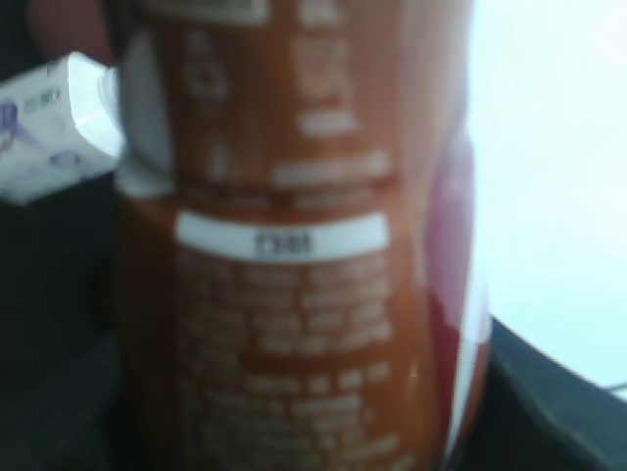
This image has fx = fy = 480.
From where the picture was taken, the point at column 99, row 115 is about 0.262 m away.
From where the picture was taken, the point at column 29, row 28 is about 0.348 m away.
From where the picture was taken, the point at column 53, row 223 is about 0.323 m away.
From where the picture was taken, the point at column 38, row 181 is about 0.282 m away.
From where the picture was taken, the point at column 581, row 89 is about 0.422 m away.
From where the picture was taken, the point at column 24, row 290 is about 0.284 m away.
